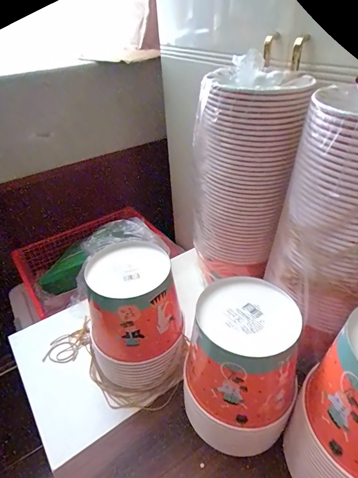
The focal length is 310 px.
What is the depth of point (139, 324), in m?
0.45
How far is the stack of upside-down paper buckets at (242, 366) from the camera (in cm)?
43.9
